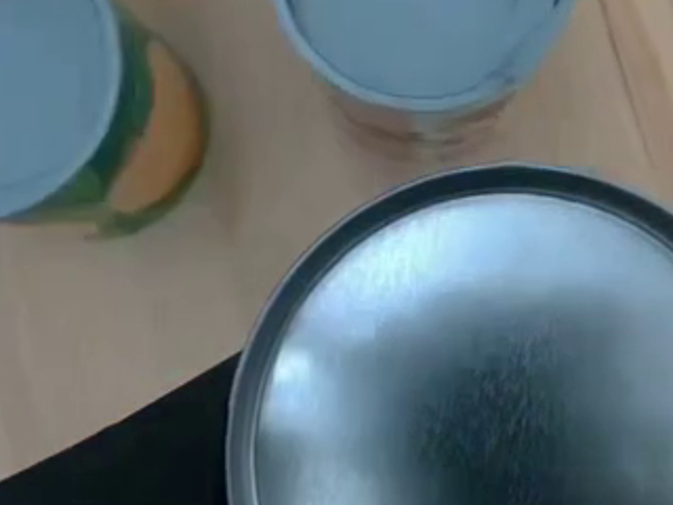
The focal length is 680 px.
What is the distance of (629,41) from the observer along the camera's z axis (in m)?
0.23

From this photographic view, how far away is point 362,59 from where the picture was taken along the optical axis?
0.468 feet

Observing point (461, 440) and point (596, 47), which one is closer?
point (461, 440)

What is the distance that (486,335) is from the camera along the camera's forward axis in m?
0.08

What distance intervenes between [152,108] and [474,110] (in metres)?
0.08

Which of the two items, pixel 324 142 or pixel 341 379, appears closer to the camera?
pixel 341 379

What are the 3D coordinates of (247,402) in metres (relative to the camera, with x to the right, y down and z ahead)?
(-0.010, 0.017, 0.082)

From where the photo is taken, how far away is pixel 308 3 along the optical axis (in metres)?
0.14

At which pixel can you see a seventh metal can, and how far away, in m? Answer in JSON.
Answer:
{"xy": [520, 409], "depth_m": 0.079}

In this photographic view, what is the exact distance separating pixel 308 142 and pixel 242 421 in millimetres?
167

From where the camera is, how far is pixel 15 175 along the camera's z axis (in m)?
0.15

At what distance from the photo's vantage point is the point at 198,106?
0.22 m

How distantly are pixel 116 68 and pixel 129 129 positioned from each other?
1.5 cm

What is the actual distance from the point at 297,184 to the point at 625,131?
0.381 ft

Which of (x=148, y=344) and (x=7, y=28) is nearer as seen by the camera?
(x=7, y=28)

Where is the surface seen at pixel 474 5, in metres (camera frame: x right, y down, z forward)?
(0.029, -0.052, 0.140)

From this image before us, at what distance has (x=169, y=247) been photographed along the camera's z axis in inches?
9.73

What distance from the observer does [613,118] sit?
0.23m
